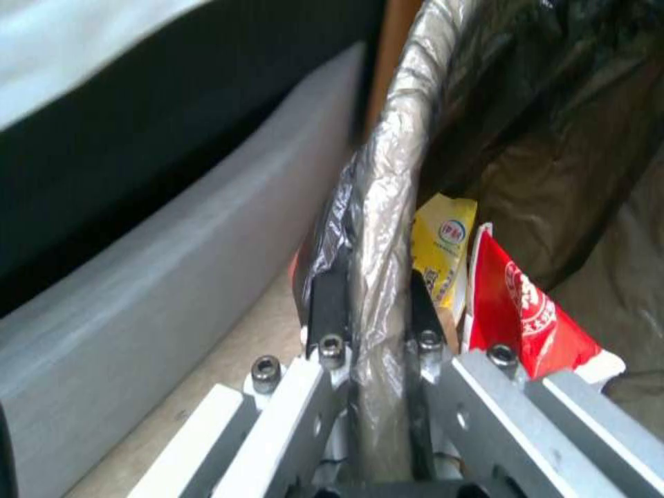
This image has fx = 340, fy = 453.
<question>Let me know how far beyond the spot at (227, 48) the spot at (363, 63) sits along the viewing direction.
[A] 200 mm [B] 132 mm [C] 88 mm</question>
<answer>[A]</answer>
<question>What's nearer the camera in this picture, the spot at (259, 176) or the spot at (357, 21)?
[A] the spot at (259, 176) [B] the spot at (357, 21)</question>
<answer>[A]</answer>
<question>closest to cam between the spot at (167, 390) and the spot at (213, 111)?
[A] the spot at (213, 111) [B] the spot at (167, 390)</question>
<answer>[A]</answer>
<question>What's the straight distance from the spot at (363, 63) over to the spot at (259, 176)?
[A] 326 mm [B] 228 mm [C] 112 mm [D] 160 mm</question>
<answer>[B]</answer>
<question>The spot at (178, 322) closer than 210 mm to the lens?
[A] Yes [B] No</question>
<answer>[B]</answer>
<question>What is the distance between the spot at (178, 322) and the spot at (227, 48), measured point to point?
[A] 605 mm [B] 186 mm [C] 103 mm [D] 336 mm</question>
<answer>[B]</answer>
